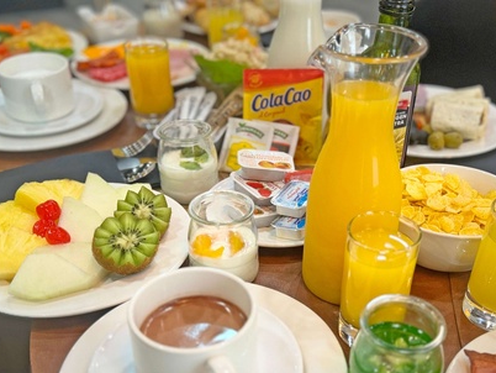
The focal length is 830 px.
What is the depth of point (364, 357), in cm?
61.4
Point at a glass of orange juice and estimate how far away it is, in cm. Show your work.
Pixel: (375, 263)
Opposite edges: (342, 339), (399, 214)
Size in pixels = sqrt((399 - 342)**2 + (339 - 214)**2) = 137 px
Actual size ~ 10.9 cm
Distance from the camera = focal length * actual size / size in pixels = 830 * 10.9 / 137 = 66.0 cm
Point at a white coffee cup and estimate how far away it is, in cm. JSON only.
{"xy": [194, 363], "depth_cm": 57.3}
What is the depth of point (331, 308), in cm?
72.8
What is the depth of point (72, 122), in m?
1.023
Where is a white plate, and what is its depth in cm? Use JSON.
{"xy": [72, 301], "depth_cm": 71.1}
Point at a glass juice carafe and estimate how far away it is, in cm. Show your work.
Pixel: (357, 142)
Opposite edges: (322, 298), (381, 26)
Size in pixels = sqrt((381 - 322)**2 + (298 - 26)**2) = 278 px
Actual size ~ 22.6 cm
Distance from the camera = focal length * actual size / size in pixels = 830 * 22.6 / 278 = 67.5 cm
